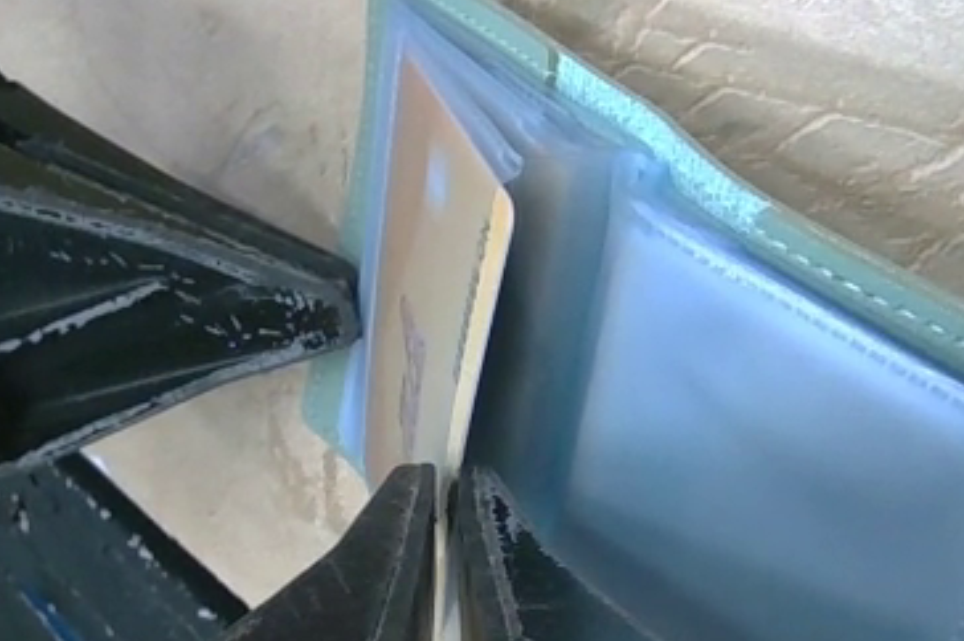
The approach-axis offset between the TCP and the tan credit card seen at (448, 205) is 38 mm.
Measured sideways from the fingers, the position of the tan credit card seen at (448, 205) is 1 mm to the right.
